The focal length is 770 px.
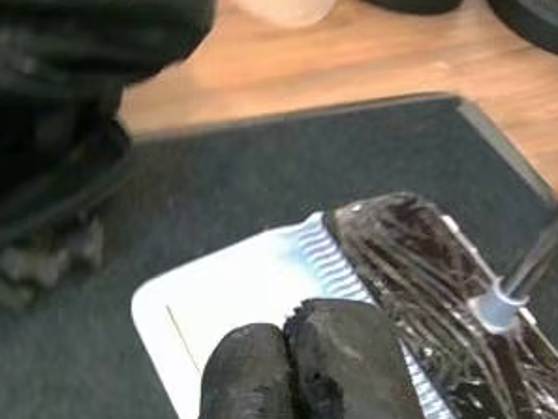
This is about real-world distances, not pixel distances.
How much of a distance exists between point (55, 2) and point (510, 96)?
1.823ft

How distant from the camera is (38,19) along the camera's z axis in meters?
0.404

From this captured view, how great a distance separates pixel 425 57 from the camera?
83.8cm

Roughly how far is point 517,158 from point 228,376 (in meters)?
0.700

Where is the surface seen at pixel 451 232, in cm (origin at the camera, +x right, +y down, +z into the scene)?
(11.9, 1.6, 53.2)

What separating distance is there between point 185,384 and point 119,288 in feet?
0.280

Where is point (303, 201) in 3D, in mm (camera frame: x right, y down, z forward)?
(19, -6, 618)

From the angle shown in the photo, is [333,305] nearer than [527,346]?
Yes

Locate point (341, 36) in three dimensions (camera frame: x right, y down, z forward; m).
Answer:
(0.066, -0.187, 0.830)

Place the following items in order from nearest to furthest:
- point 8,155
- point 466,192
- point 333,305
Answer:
point 333,305
point 8,155
point 466,192

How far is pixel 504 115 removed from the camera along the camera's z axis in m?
0.796

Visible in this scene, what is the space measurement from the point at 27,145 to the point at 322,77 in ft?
1.227

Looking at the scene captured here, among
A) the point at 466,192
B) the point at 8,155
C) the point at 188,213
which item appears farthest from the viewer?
the point at 466,192

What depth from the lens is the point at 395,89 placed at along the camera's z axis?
2.562 feet

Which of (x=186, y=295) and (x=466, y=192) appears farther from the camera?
(x=466, y=192)

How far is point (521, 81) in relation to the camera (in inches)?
33.48

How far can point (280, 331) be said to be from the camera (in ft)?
0.300

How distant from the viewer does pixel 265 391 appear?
7.9cm

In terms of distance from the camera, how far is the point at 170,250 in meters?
0.546

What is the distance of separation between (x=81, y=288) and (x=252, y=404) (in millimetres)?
448

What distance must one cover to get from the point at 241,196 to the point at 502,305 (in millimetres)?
223

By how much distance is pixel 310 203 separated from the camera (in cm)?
62.0

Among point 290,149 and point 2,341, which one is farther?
point 290,149
